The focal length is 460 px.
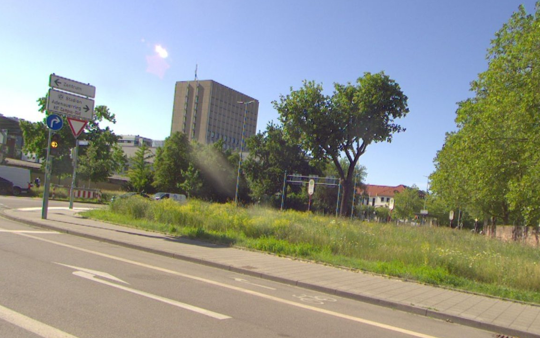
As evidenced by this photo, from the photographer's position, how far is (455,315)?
817 cm

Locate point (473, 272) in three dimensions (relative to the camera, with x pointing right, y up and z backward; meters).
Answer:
(5.71, -2.75, -12.33)

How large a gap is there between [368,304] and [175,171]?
68742mm

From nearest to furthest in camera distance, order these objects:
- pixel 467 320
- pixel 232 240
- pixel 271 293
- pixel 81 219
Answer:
pixel 467 320 → pixel 271 293 → pixel 232 240 → pixel 81 219

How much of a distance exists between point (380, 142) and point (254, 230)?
16.3m

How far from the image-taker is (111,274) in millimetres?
9082

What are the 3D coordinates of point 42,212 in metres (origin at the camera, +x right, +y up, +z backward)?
(-10.51, -2.01, -22.79)

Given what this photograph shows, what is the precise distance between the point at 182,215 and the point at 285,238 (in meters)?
5.12

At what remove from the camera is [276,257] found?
14082 millimetres

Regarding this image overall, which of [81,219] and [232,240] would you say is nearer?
[232,240]

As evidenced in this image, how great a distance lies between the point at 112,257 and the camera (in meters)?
11.7

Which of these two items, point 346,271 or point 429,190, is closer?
point 346,271

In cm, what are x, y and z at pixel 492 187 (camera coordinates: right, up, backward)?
(2188, -165, -4398)

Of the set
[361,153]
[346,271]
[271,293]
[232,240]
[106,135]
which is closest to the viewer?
[271,293]

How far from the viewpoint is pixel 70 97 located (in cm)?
1889

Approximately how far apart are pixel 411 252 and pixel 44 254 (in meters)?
10.0

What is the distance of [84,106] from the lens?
19.3 m

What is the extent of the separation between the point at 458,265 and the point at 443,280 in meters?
1.53

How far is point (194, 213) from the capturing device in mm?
20679

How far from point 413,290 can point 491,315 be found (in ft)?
7.26

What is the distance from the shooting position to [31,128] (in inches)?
2397

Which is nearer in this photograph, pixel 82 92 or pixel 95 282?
pixel 95 282

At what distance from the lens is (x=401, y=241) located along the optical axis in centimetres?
1765
